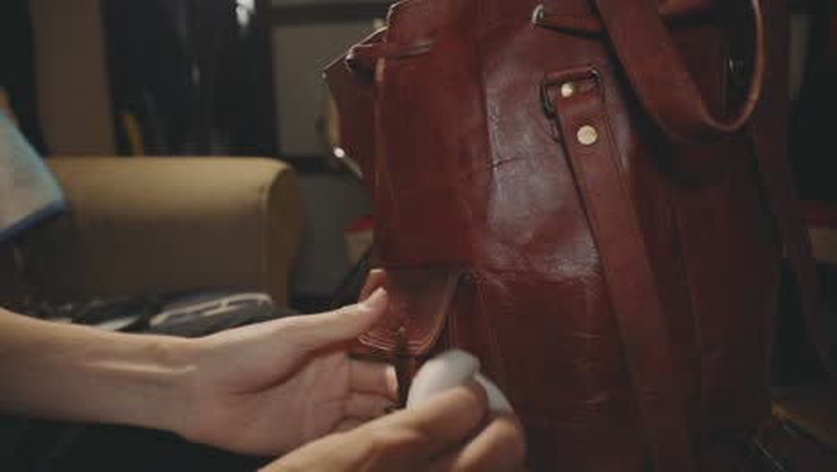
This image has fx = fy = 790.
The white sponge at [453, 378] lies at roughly 54.1 cm from the camera.
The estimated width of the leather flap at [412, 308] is 8.4 cm.
